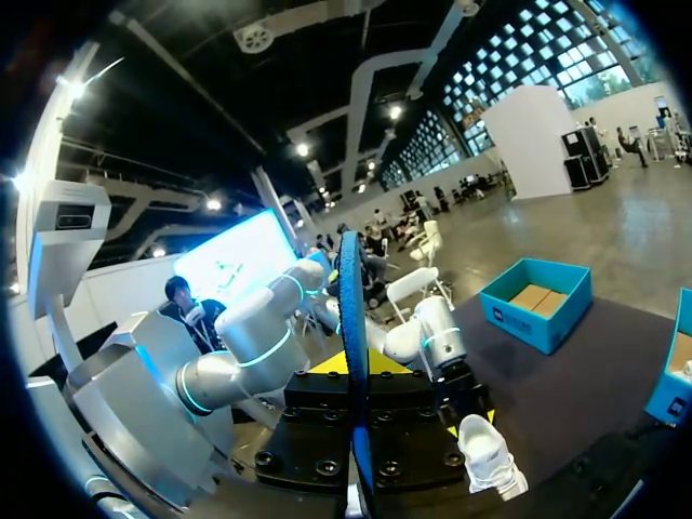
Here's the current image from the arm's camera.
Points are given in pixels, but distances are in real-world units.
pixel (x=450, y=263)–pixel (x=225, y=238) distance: 3.632m.
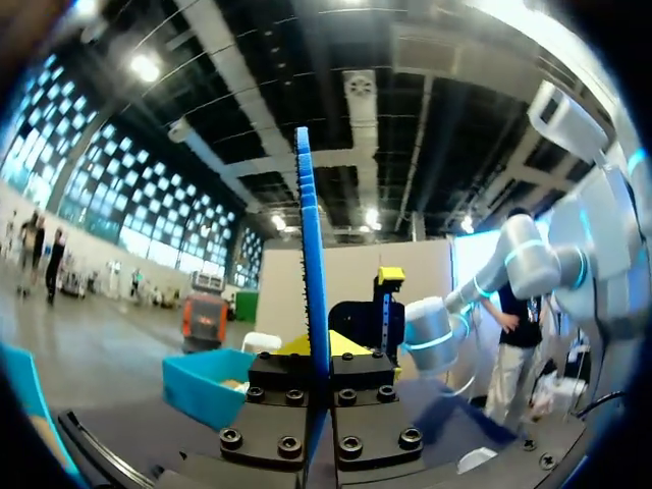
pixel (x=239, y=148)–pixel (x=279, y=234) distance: 3.972m.
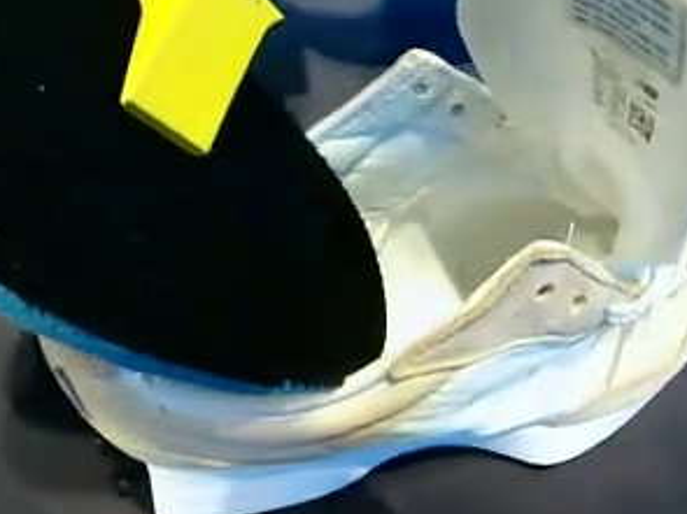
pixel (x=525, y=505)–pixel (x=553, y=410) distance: 0.051m.
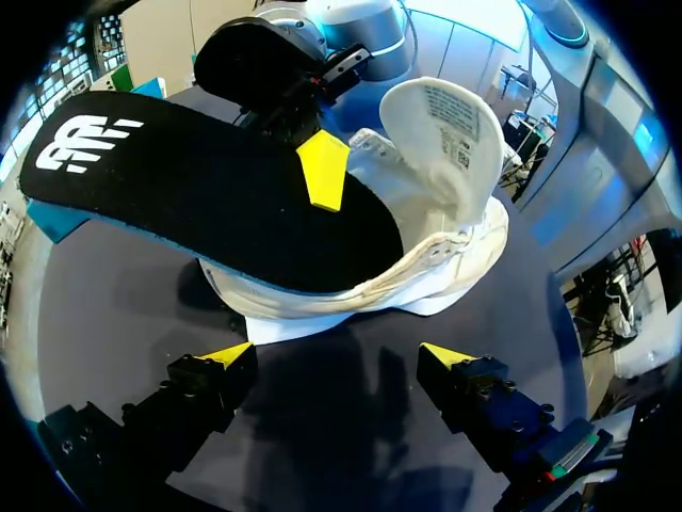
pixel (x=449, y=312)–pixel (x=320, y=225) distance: 0.160m.
